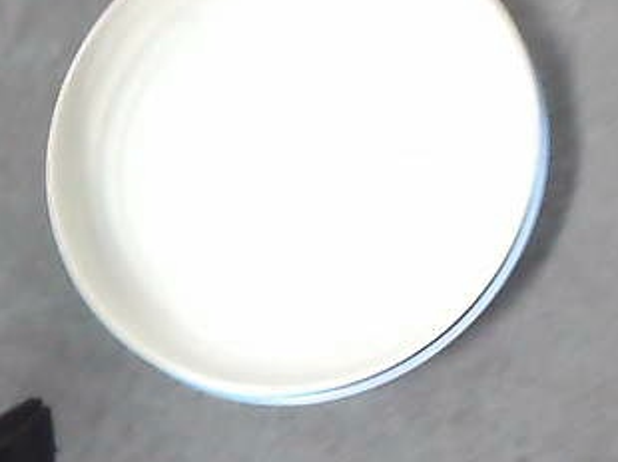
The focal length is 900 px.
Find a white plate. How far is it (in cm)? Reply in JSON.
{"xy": [292, 152], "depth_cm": 39.2}
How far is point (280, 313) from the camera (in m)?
0.374
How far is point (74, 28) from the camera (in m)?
0.440
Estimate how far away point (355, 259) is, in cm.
37.3
